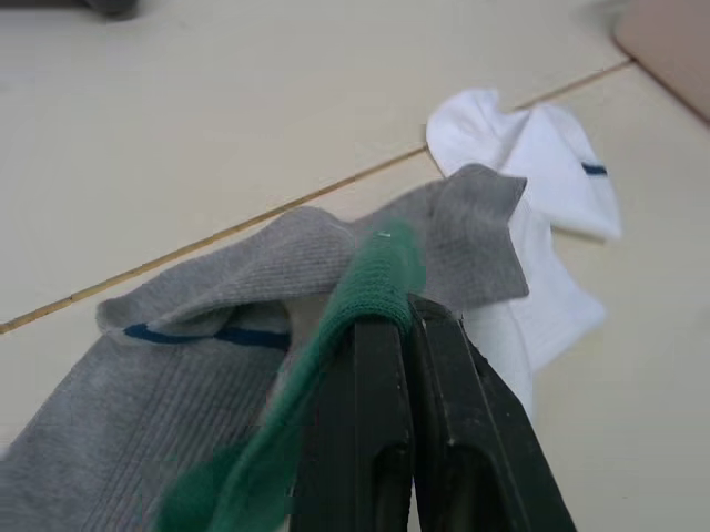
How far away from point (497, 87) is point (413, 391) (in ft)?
1.099

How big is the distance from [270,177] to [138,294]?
10.5cm

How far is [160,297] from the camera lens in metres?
0.189

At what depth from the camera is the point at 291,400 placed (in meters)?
0.082

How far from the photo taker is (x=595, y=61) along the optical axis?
385 millimetres

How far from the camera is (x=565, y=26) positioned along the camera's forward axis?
1.364 feet

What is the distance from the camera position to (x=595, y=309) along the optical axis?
0.781 ft

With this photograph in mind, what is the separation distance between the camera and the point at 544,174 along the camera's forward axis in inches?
10.71

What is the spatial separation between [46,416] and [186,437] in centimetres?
6.3

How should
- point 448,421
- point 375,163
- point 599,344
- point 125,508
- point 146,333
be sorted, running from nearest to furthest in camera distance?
point 448,421 < point 125,508 < point 146,333 < point 599,344 < point 375,163

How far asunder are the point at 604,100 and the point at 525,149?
13.3 cm

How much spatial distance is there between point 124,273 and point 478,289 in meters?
0.171

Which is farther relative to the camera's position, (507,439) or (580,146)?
(580,146)

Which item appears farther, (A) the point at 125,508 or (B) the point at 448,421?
(A) the point at 125,508

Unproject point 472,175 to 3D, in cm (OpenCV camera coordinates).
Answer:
(6.0, -4.5, 22.3)

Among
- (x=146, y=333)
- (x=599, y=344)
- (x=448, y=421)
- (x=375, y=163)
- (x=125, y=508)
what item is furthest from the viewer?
(x=375, y=163)

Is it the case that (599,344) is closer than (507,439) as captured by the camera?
No

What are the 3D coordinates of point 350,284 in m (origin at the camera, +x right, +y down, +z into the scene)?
(-0.001, 0.004, 0.086)

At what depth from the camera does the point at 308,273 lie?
0.131 meters

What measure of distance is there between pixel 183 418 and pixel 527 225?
207mm

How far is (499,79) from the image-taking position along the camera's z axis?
35.0 cm

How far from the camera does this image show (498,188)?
21.0cm

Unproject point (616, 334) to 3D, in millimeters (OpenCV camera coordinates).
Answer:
(139, 37, 231)
